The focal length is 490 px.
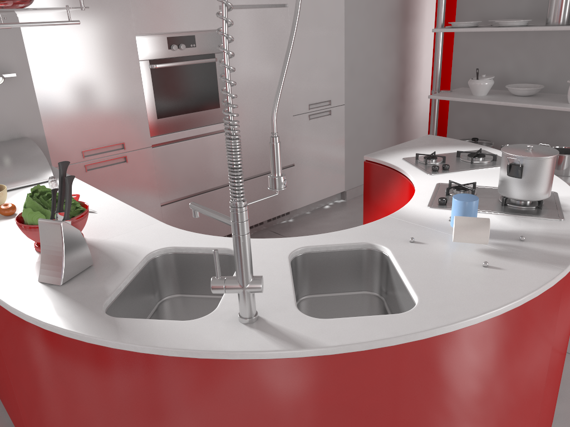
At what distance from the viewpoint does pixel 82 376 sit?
125cm

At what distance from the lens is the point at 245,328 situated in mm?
1182

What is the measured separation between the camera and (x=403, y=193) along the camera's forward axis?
234 centimetres

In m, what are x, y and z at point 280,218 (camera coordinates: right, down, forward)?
(-0.04, 0.04, 4.05)

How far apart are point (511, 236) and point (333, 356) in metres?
0.82

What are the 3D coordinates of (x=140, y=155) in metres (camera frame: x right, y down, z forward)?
(-0.88, -0.36, 3.02)

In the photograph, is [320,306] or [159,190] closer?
[320,306]

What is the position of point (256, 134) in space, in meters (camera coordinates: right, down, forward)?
(-0.21, -0.58, 3.60)

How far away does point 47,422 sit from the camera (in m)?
1.46

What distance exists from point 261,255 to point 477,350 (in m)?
0.67

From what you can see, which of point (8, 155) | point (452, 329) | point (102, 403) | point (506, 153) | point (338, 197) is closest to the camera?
point (452, 329)

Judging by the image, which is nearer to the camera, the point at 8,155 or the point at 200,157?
the point at 8,155

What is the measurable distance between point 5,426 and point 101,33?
6.54 feet

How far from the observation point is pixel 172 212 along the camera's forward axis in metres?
3.28

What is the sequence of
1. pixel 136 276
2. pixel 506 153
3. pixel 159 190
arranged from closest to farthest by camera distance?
pixel 136 276, pixel 506 153, pixel 159 190

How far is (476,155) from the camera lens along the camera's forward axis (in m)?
2.39

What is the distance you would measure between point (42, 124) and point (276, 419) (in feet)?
7.01

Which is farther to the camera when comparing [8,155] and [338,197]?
[338,197]

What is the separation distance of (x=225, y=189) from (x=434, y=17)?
279 centimetres

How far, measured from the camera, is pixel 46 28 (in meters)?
2.51

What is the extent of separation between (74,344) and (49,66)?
1866 mm

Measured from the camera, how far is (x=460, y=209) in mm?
1579

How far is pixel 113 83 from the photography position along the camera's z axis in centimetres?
281
